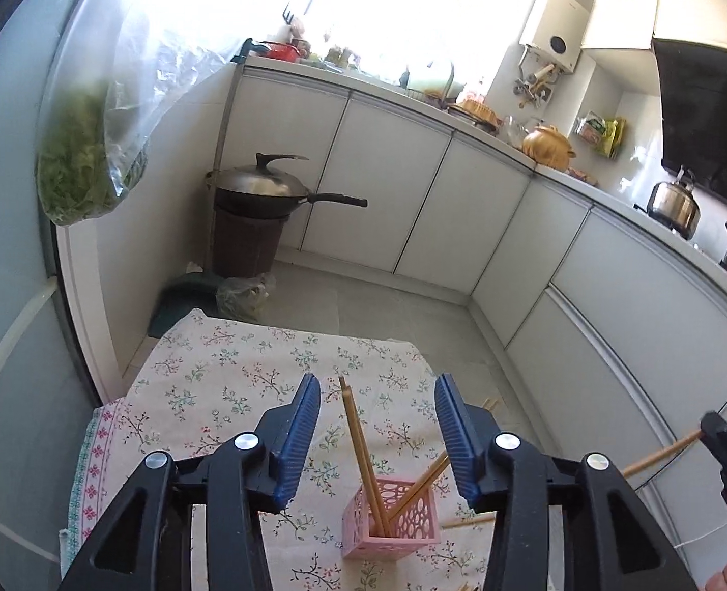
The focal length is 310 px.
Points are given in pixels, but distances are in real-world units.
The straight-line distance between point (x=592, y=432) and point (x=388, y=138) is 1151 mm.
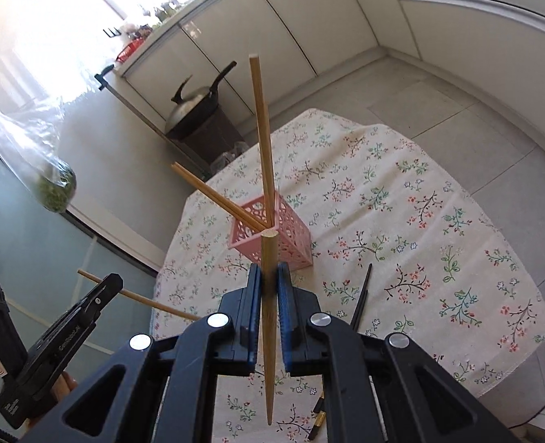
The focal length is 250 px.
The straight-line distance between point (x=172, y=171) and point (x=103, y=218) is 606 mm.
